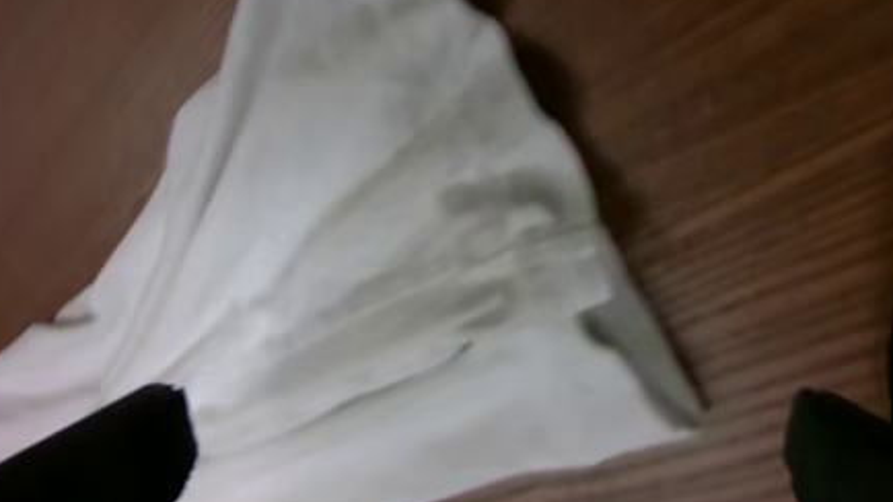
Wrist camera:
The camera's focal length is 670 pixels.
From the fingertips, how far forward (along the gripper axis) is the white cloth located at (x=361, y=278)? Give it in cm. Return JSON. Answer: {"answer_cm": 14.0}
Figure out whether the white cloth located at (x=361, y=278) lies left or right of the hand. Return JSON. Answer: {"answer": "left"}
